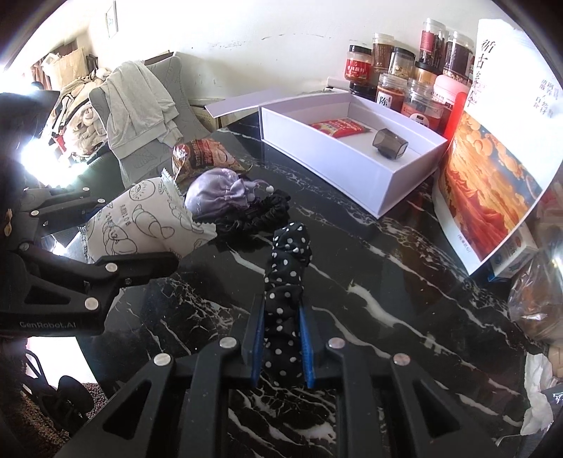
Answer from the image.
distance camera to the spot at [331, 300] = 0.167 meters
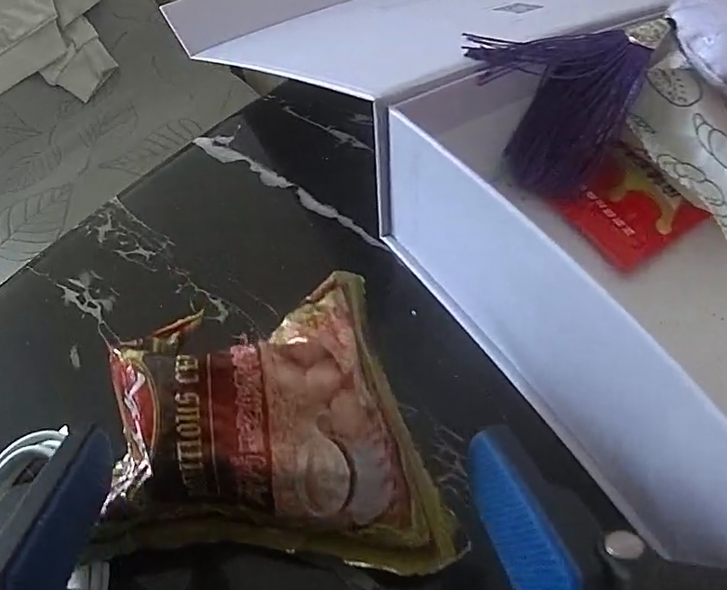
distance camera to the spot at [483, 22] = 0.216 meters
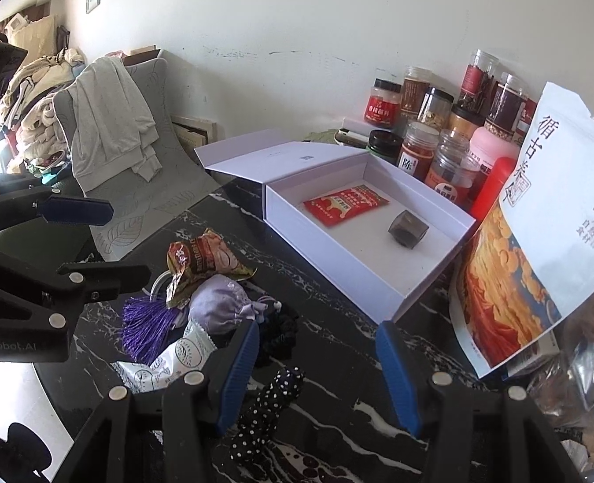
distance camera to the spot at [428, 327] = 0.278 meters
